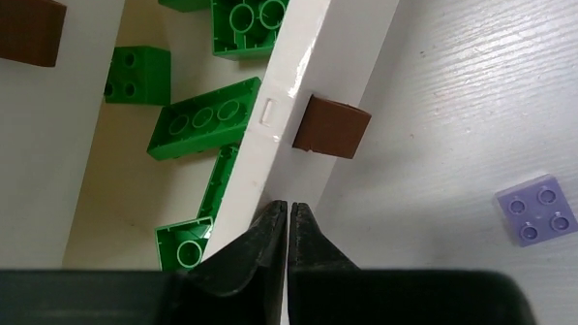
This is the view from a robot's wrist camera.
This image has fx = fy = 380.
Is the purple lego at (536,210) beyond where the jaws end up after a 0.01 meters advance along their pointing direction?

Yes

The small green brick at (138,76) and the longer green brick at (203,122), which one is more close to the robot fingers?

The longer green brick

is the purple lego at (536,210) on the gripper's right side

Yes

